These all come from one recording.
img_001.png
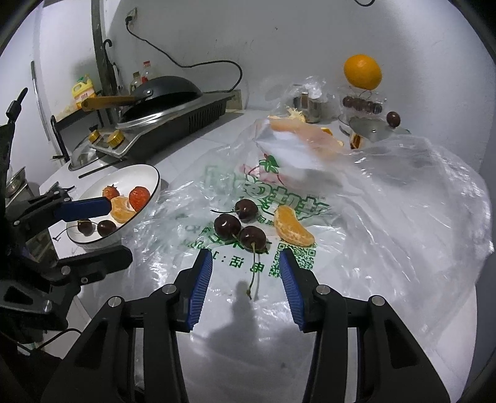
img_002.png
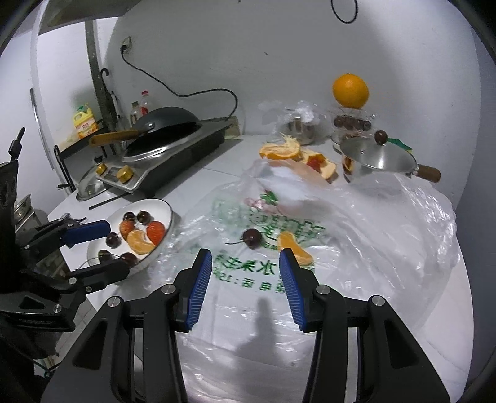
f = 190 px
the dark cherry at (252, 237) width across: 2.8 centimeters
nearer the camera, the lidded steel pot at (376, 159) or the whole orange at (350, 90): The lidded steel pot
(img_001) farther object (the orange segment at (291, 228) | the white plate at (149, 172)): The white plate
